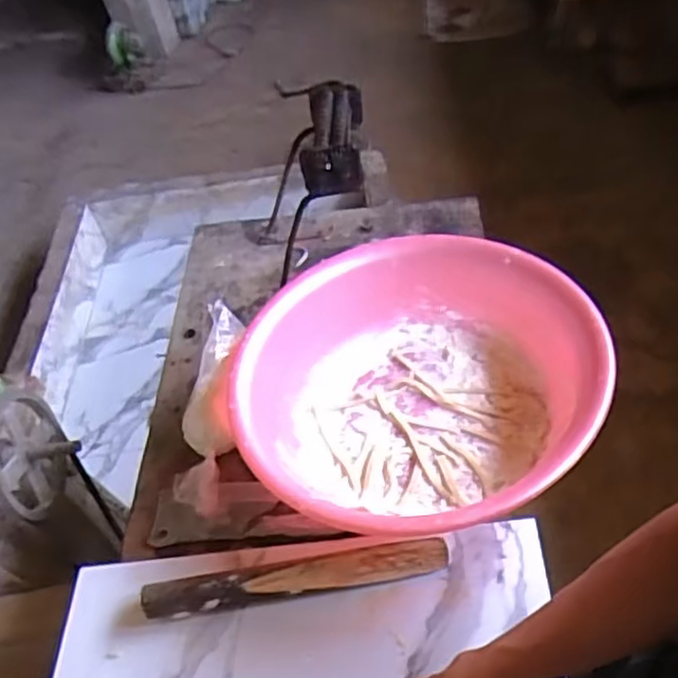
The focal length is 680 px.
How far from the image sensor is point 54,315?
221.5 centimetres

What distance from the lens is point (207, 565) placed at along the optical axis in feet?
2.434

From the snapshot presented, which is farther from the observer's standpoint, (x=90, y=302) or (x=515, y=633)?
(x=90, y=302)

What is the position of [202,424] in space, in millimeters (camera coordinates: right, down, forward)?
(-161, 103, 833)

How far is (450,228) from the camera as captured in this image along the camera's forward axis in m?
1.120

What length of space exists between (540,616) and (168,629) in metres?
0.401

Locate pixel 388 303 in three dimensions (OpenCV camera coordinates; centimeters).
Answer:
(6.9, -4.7, 92.7)

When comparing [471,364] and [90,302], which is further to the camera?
[90,302]

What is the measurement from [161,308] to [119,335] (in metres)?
0.163

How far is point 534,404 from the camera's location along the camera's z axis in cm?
81.7

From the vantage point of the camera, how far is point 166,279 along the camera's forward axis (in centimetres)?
250.7

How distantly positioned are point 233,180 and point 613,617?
224.0 cm

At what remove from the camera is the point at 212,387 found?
2.743ft

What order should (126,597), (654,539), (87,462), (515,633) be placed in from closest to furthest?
(654,539) → (515,633) → (126,597) → (87,462)

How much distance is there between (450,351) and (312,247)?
343mm

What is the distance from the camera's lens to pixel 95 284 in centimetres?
245.1

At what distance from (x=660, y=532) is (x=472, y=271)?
0.519 m

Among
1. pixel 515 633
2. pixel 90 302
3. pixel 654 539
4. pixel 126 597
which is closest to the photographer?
pixel 654 539

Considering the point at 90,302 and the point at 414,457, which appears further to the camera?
the point at 90,302

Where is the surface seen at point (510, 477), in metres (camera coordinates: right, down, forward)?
(0.194, 0.157, 0.746)

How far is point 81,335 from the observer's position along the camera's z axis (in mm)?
2276

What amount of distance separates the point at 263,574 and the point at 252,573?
0.42 inches

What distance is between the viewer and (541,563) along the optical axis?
0.669m
